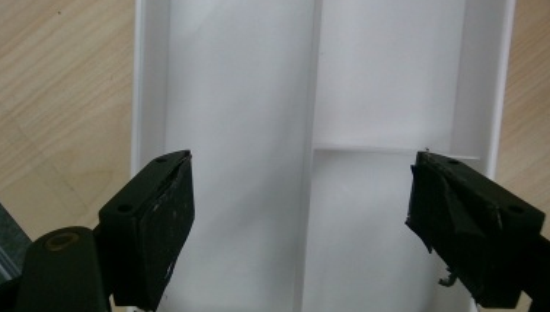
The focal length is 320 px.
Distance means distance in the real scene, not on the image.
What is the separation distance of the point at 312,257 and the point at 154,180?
112 millimetres

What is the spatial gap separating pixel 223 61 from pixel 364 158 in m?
0.09

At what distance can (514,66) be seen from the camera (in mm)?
158

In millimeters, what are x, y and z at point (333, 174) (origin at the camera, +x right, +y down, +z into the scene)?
(31, 9, 164)

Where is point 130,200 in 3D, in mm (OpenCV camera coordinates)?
(-33, 10, 72)

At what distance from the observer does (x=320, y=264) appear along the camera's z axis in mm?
168

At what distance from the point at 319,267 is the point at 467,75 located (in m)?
0.12

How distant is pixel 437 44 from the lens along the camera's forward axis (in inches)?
6.22

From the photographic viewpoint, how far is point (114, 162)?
16.5cm

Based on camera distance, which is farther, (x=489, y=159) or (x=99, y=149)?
(x=99, y=149)

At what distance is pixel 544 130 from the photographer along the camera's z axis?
0.16 m

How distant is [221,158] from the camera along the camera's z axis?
0.17 meters

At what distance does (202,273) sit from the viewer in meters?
0.17

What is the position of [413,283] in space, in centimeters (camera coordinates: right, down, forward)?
(7.5, 6.8, 16.8)

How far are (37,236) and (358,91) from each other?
0.19m

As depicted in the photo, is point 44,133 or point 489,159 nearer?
point 489,159

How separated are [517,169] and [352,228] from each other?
0.298 ft

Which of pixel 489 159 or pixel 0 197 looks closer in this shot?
pixel 489 159

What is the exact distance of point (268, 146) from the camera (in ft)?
0.54

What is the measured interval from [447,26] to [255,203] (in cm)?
13.2

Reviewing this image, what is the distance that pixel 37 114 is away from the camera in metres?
0.16
